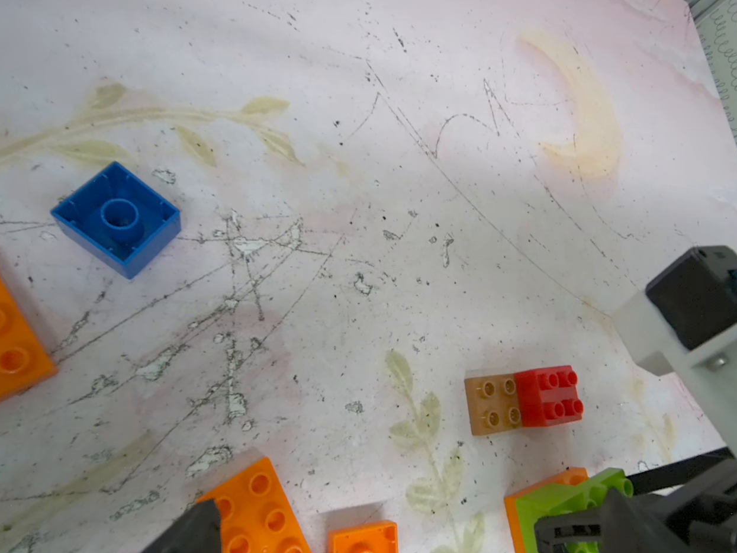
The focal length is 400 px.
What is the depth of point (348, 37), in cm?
27.7
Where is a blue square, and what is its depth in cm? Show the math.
Pixel: (115, 216)
Opposite edges: (90, 252), (144, 183)
Span in the image = √((144 - 90)² + (252 - 183)²) = 88 px
True span ≈ 3.4 cm
Depth = focal length × true span / span in the image = 400 × 3.4 / 88 = 15.5 cm
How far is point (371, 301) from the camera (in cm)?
23.2
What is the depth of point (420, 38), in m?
0.311
